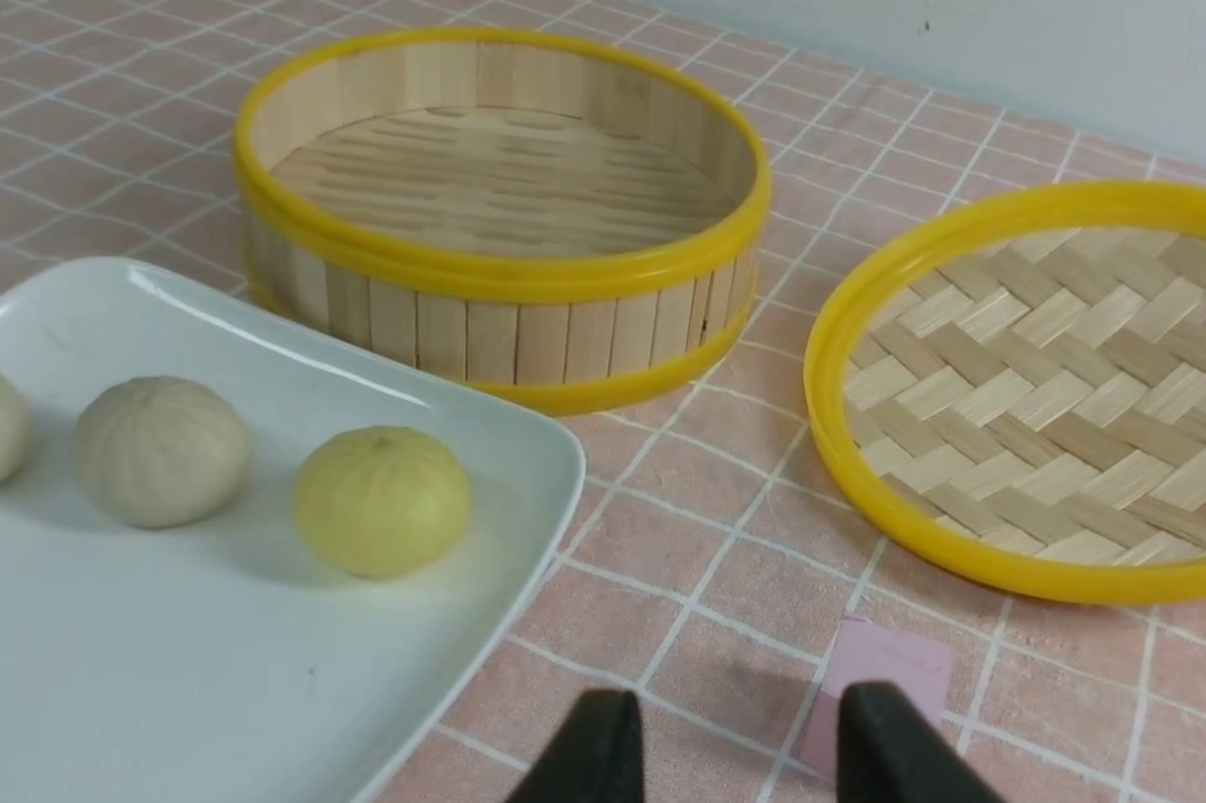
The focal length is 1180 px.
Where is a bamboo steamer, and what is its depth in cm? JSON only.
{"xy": [504, 186], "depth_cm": 54.9}
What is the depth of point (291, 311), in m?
0.471
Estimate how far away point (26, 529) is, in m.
0.383
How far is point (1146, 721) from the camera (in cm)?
38.1
